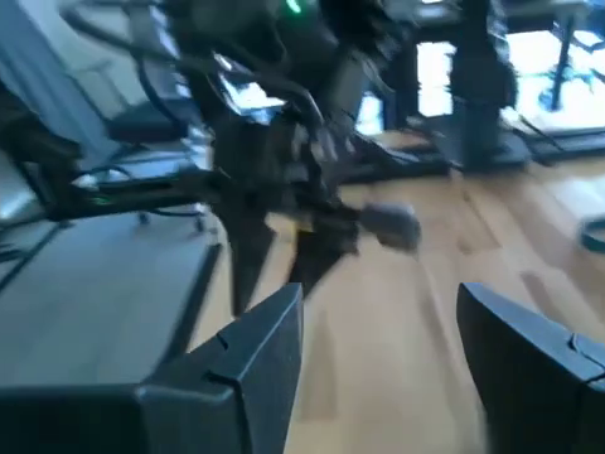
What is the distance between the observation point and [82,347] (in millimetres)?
1575

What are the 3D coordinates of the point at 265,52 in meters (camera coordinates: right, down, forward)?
(-0.022, -0.107, 0.253)

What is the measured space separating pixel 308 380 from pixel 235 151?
0.191 meters

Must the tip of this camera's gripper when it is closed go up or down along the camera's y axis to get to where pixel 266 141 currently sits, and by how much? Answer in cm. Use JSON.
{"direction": "up", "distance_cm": 6.8}

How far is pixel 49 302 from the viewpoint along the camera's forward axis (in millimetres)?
1852

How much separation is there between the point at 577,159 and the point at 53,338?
71.32 inches

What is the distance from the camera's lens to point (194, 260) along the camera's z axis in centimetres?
192.5

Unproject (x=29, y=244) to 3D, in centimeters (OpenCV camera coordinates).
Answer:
(-142.1, 8.9, 229.9)

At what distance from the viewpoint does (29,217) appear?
8.414ft

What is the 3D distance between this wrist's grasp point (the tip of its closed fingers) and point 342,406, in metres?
0.229

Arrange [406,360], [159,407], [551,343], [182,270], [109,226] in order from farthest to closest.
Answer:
[109,226] > [182,270] > [406,360] > [551,343] > [159,407]

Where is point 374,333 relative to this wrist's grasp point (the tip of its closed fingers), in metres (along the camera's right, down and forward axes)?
(0.042, 0.076, 0.249)

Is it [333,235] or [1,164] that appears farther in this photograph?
[1,164]

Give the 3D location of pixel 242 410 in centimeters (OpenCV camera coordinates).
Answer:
(-0.9, 2.7, 6.1)

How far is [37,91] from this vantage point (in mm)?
2288

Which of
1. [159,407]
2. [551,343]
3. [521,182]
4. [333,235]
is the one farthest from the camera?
[521,182]

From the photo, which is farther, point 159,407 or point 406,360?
point 406,360

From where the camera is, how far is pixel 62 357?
1.552 metres

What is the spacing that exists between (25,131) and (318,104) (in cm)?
45.3

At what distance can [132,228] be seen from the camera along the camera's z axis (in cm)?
228.2

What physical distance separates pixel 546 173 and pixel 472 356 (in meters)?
0.536

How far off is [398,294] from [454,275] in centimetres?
6.2

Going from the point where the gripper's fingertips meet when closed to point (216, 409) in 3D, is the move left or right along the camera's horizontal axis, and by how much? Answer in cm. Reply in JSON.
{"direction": "left", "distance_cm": 3.4}

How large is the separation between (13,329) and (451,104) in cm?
188.9

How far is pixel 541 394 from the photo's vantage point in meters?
0.065

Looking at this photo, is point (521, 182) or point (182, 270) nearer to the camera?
point (521, 182)

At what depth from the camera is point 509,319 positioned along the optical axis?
0.251 ft
